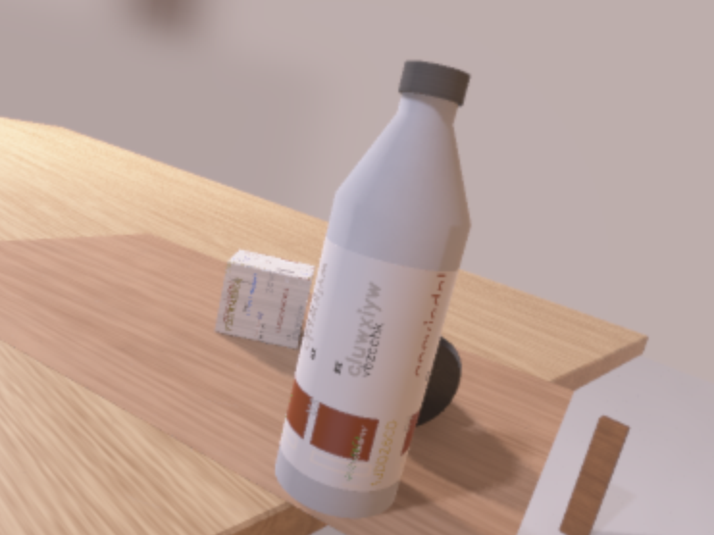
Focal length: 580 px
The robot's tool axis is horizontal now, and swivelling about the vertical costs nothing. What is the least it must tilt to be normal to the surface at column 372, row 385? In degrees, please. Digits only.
0
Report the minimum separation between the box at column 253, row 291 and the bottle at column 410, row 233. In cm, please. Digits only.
14.1
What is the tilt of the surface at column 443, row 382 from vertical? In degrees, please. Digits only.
0
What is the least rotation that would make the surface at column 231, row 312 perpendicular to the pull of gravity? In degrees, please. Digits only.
90
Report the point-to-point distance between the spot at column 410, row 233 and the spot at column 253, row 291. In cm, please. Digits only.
23.9
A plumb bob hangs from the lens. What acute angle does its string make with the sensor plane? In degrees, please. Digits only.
12
